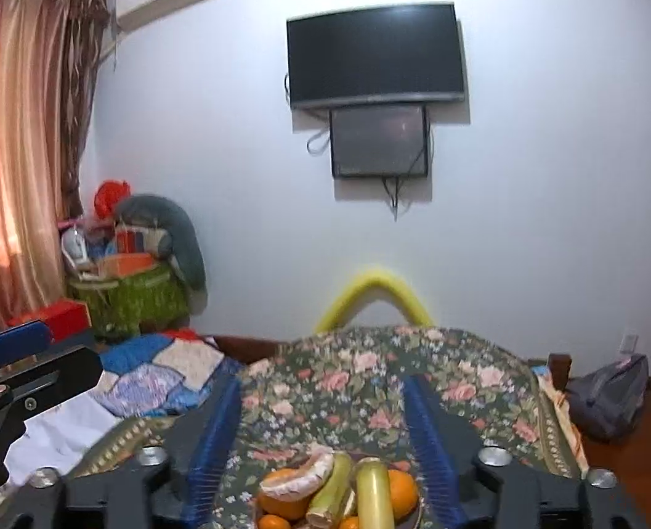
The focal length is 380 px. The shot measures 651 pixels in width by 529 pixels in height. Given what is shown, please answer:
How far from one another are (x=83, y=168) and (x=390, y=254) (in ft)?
6.043

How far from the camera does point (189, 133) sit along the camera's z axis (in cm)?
175.6

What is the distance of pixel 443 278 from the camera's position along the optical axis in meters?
1.554

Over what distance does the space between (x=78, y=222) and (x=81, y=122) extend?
0.610 meters

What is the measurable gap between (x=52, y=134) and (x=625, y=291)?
2.936 metres

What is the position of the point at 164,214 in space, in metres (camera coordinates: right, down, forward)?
(-0.770, -0.249, 1.705)

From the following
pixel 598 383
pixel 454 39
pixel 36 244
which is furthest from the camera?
pixel 36 244

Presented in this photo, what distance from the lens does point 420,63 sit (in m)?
1.317

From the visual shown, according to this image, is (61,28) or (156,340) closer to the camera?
(156,340)

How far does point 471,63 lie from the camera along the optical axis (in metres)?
1.316

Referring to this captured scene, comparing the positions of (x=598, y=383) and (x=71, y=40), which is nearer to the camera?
(x=598, y=383)

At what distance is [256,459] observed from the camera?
478mm

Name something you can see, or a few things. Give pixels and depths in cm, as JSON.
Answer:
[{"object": "grey bag", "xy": [608, 397], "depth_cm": 107.1}]

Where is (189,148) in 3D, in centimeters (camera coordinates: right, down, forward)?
(-67.7, -58.7, 177.1)

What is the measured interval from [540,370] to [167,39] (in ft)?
7.291

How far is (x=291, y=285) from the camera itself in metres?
1.763

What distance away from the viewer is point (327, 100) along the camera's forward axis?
1.458 m

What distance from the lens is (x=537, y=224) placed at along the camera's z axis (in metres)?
1.384
